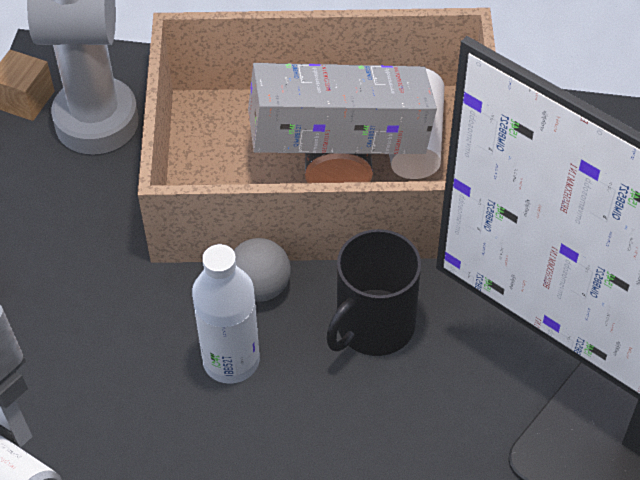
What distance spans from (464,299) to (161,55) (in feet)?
1.41

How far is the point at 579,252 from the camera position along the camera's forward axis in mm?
1128

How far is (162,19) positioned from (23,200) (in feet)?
0.84

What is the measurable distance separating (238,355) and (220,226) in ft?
0.50

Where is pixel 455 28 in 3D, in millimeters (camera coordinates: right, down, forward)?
(154, -240, 1517)

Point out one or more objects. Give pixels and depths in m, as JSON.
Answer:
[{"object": "block", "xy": [24, 84], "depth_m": 1.537}, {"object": "bottle", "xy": [226, 317], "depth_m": 1.262}]

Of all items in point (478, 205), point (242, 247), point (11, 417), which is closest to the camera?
point (11, 417)

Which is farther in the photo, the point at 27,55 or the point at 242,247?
the point at 27,55

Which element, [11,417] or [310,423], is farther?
[310,423]

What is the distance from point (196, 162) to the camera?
152.9 cm

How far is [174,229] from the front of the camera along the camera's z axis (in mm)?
1403

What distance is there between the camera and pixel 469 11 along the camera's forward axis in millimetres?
1504

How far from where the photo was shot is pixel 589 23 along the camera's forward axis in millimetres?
2729

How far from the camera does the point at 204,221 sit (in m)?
1.39

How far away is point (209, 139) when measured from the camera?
1549 millimetres

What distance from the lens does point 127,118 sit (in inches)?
60.18

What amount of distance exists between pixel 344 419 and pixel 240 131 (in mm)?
394

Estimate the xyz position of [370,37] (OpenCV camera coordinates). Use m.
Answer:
(0.058, -0.231, 1.527)
